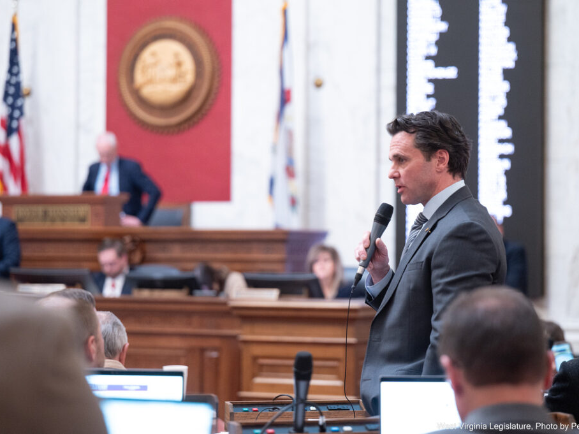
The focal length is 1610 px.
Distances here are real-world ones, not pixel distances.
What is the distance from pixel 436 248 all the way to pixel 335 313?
5.09 metres

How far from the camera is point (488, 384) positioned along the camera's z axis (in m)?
2.54

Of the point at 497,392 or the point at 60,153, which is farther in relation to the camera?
the point at 60,153

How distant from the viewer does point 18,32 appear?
19.3 metres

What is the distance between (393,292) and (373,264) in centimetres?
19

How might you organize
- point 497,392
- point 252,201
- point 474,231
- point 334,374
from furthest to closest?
point 252,201
point 334,374
point 474,231
point 497,392

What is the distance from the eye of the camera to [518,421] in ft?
8.06

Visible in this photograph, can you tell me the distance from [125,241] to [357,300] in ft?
18.2

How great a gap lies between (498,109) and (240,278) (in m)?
3.61

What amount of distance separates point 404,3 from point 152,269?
3.79m

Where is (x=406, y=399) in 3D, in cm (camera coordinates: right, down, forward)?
(29, 45, 397)

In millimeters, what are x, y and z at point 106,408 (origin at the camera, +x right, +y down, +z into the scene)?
(-445, 464, 3906)

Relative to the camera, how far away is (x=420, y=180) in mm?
4946

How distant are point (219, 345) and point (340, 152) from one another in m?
7.20

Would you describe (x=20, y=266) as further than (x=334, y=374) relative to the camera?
Yes

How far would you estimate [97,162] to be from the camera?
17110 mm

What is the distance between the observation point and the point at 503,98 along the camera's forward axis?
15211mm

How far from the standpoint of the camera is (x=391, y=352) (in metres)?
4.82

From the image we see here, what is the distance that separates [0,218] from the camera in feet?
48.1

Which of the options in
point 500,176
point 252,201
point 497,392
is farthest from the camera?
point 252,201

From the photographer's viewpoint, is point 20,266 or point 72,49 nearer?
point 20,266

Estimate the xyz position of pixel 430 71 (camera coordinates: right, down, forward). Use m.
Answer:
(1.36, -1.41, 15.52)

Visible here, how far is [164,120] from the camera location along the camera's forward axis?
19200 mm
